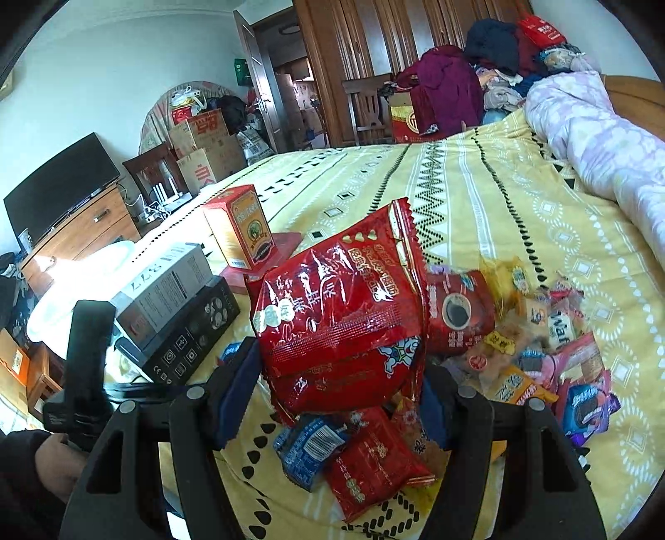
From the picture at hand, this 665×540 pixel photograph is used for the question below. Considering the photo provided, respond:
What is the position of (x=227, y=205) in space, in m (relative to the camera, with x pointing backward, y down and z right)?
(-0.365, -0.111, -0.163)

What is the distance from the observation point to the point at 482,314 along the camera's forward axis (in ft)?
0.691

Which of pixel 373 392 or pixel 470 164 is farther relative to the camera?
pixel 470 164

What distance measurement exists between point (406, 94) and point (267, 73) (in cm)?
174.7

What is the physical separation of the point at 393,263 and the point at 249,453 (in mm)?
237

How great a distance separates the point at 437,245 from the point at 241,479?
45.0cm

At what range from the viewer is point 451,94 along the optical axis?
3.541ft

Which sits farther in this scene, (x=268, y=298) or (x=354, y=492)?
(x=354, y=492)

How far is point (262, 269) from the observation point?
0.450 m

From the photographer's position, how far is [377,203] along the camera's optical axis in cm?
59.3

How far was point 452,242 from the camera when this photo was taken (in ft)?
1.373

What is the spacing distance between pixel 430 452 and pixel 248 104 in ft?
9.550

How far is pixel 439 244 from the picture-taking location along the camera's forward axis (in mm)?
425

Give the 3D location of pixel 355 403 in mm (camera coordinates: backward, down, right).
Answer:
(-101, 56, 11)

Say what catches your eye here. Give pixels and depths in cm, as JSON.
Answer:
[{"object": "bed", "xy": [478, 200], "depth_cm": 51.0}, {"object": "large red snack bag", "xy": [341, 316], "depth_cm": 9.8}, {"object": "stacked boxes", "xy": [175, 303], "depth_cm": 29.5}]

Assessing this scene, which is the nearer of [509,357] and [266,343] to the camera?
[266,343]

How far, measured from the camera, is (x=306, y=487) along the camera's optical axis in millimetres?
153

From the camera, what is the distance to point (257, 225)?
0.432 metres
